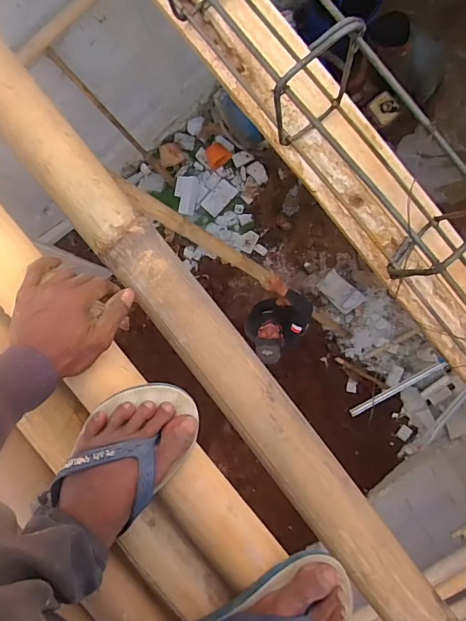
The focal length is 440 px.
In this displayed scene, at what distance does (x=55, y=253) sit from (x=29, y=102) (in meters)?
0.796

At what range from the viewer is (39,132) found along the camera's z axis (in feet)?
1.860

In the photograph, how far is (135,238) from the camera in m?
0.580

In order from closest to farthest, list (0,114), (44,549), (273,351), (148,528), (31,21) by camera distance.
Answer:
(44,549) < (148,528) < (0,114) < (31,21) < (273,351)

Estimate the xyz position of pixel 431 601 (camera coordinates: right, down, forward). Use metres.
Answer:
(0.270, 0.397, 0.598)

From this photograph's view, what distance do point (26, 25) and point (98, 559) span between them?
2528 mm

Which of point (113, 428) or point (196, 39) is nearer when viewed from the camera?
point (113, 428)

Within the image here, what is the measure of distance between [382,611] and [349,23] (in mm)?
702

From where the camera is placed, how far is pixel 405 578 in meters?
0.592

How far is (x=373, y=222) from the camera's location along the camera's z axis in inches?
22.74

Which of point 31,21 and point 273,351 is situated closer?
point 31,21

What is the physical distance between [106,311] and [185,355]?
0.592 ft

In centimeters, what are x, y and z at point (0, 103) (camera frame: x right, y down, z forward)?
(-30.4, -27.0, 56.8)

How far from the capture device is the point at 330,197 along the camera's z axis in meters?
0.581

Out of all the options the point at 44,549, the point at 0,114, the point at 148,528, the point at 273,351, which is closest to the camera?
the point at 44,549

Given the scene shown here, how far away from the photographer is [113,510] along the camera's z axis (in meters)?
0.408

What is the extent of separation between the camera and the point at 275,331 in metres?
2.811

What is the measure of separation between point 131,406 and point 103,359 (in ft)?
0.223

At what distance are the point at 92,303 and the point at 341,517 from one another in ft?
1.423

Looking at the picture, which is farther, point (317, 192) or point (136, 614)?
point (317, 192)

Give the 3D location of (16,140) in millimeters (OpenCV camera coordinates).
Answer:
(-285, -224, 572)

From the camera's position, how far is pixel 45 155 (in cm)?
57.1

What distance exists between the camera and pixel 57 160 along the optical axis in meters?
0.572
